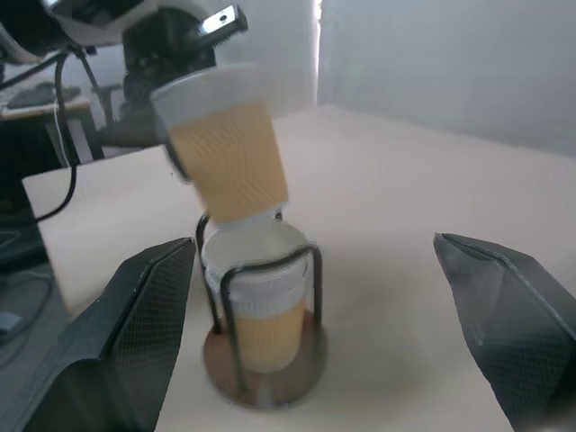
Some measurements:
Estimate how far from the lens the spot at pixel column 282, row 397 is. Give it in centimeters. Number only.
Answer:
25.0
Tell me how far into the scene the spot at pixel column 125, row 284 sits, measured from the camera. Give it in centimeters. Number only.
Answer:
7.0
Quick check: how far is the spot at pixel column 125, row 284 from the spot at pixel column 453, row 243? Give it in centimeters. Number only.
Answer:
7.9
How far back from the lens is the spot at pixel column 320, row 73? Give it in centimeters. Number only.
Answer:
99.5
In terms of distance to the camera, which is greater: the spot at pixel column 198, row 160 or the spot at pixel column 325, row 84?
Answer:
spot at pixel column 325, row 84
What's the range from the camera to the spot at pixel column 178, row 21? Give it in centimeters. Number only.
Answer:
21.1
Work out how far the spot at pixel column 178, row 21 is from the spot at pixel column 198, row 160. Give it in centimeters. Number only.
Answer:
8.8
Camera-to-spot at pixel column 453, row 243 range? Give it in centimeters. Number only.
Answer:
9.3
